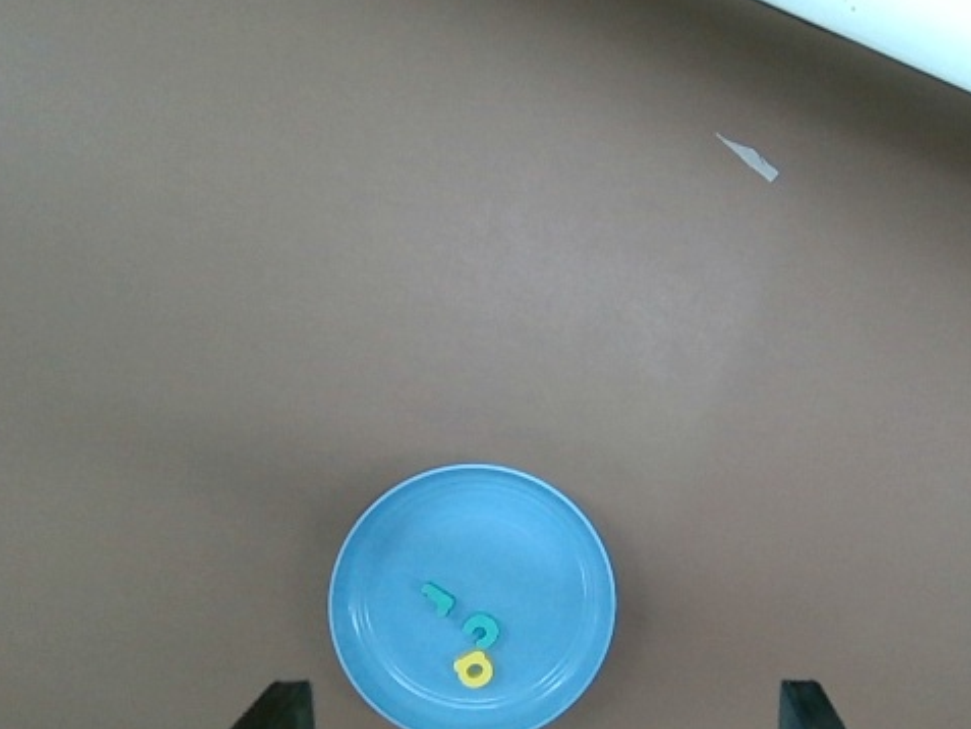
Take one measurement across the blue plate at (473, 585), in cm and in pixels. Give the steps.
Real size ≈ 19.8 cm
Opposite edges: (330, 604), (615, 604)
Size in the image = 615 - 330 = 285 px
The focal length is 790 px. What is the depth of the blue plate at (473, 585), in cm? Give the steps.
Distance from the camera = focal length * real size / size in the image = 790 * 19.8 / 285 = 54.9 cm
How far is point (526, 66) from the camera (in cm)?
56.3
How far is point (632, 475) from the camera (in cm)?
57.9
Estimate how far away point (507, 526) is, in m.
0.567
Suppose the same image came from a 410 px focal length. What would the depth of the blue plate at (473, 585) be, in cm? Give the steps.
Distance from the camera = focal length * real size / size in the image = 410 * 19.8 / 285 = 28.5 cm
